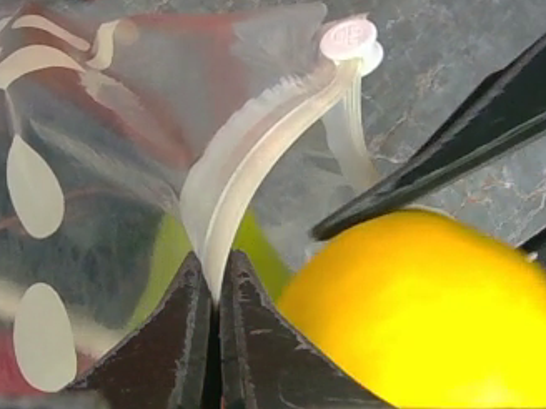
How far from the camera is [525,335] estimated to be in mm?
159

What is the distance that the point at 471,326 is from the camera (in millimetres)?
157

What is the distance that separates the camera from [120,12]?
1.240 ft

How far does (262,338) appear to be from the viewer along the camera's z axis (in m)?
0.10

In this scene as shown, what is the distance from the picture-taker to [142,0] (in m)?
0.38

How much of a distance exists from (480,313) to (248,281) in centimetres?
5.9

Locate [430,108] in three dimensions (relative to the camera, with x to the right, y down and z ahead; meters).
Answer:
(0.096, -0.060, 0.451)

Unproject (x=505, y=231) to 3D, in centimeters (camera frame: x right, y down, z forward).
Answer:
(14.5, 1.7, 46.5)

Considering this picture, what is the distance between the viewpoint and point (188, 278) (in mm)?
127

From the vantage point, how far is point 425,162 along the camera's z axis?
0.17 metres

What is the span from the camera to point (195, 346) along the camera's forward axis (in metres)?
0.10

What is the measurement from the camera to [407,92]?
17.56 inches

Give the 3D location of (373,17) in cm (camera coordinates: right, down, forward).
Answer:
(6.1, -11.5, 44.2)
